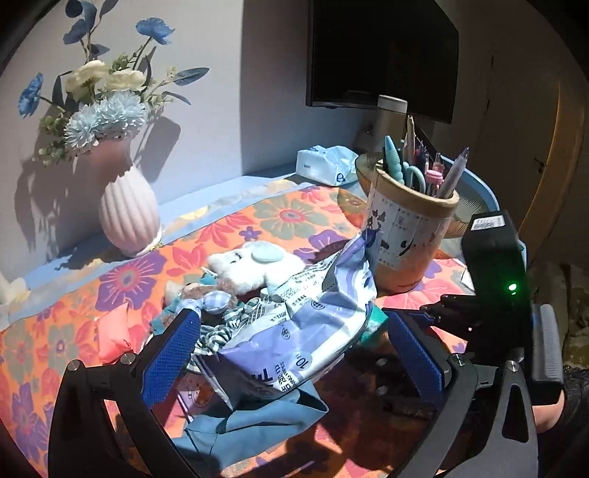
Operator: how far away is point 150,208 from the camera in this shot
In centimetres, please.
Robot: 25.2 centimetres.
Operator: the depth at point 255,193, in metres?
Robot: 0.402 metres.
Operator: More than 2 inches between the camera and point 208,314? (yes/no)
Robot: Yes.
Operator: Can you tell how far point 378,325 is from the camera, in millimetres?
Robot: 173 millimetres.
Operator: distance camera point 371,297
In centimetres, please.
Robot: 11.9 centimetres.
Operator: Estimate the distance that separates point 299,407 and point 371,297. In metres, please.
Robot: 0.072 metres.
